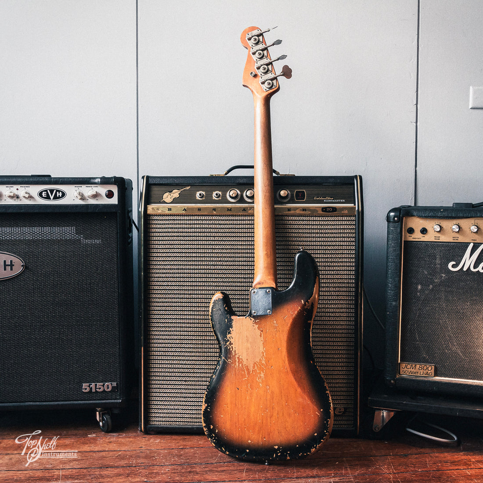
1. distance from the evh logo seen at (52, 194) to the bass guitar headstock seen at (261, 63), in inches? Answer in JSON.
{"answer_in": 27.6}
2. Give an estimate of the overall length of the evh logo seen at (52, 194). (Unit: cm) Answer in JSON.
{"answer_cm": 8.3}
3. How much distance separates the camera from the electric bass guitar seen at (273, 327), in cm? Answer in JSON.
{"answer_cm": 134.9}
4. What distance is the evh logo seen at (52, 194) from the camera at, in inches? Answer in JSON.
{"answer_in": 58.1}
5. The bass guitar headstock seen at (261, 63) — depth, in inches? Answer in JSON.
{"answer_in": 58.9}
